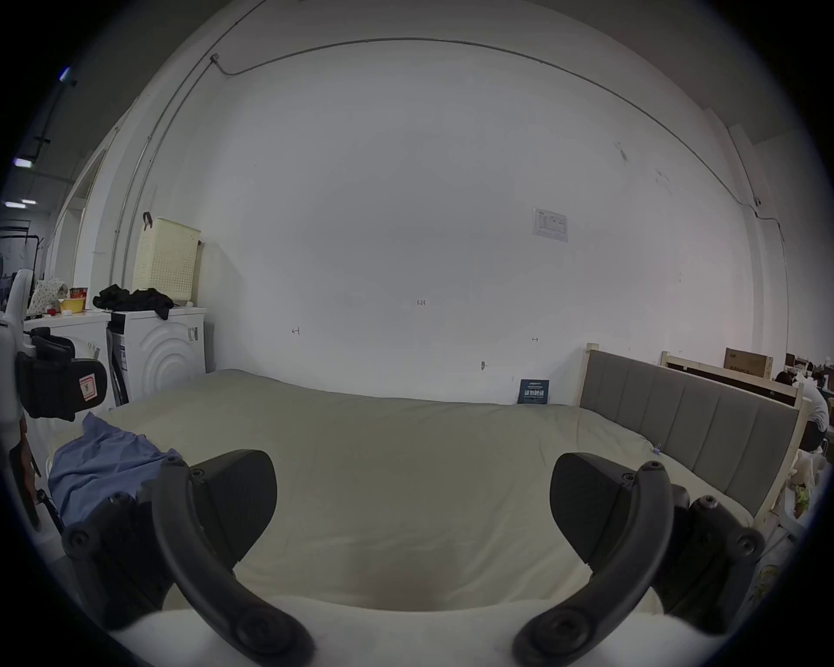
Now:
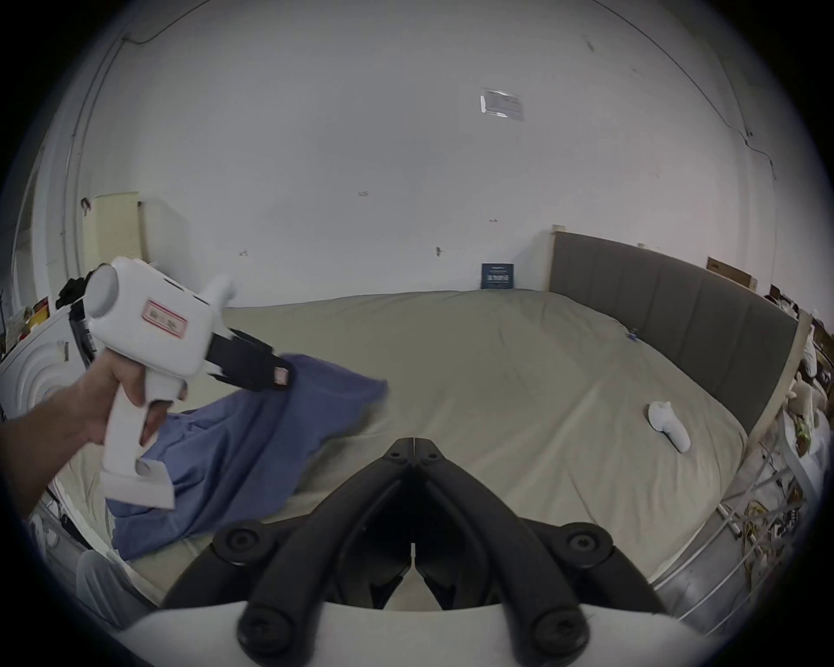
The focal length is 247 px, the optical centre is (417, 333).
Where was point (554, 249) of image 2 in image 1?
[588, 367]
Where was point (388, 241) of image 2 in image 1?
[438, 351]
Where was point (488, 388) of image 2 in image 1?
[536, 507]
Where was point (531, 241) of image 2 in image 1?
[567, 358]
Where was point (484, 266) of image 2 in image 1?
[522, 381]
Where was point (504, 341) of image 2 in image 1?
[546, 462]
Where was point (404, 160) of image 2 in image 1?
[462, 276]
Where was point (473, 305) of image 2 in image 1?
[513, 419]
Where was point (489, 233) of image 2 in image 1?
[530, 351]
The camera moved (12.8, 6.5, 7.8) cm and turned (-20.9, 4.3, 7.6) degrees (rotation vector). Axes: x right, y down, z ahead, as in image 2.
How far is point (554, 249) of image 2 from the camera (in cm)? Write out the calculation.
Same point in image 1: (588, 367)
Lens distortion: too large to triangulate
Depth by eye ≈ 104.2 cm
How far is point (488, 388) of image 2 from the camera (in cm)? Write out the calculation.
Same point in image 1: (536, 507)
Lens distortion: too large to triangulate
Depth by eye ≈ 47.5 cm
